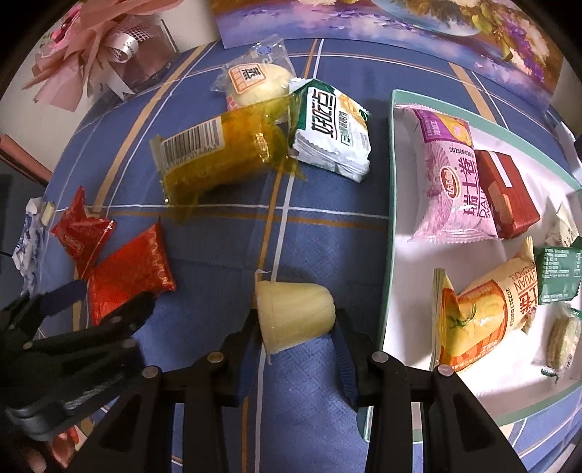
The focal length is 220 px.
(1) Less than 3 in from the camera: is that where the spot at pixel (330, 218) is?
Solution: No
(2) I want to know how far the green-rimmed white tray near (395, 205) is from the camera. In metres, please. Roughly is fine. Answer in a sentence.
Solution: The green-rimmed white tray near (395, 205) lies at roughly 0.11 m from the camera.
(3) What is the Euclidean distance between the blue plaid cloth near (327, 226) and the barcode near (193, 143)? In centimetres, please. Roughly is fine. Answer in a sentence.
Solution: The segment joining the blue plaid cloth near (327, 226) and the barcode near (193, 143) has a length of 10 cm.
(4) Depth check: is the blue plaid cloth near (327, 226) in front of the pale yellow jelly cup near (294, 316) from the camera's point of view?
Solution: No
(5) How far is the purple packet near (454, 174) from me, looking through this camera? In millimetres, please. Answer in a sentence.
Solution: Along the camera's viewing axis, the purple packet near (454, 174) is 92 mm out.
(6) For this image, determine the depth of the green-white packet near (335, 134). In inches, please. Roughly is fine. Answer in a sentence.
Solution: The green-white packet near (335, 134) lies at roughly 4 in from the camera.
